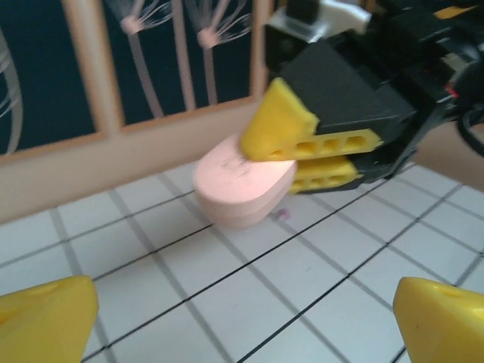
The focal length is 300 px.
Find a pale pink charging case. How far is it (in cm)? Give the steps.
Position in the image: (237, 189)
Opposite edges: (197, 165), (278, 203)
Apparent span = √((278 - 197)² + (203 - 165)²) = 89 px
True span ≈ 4.4 cm
Depth = focal length × true span / apparent span = 300 × 4.4 / 89 = 14.8 cm
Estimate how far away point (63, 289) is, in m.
0.077
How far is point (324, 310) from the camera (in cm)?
37.0
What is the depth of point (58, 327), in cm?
7.2
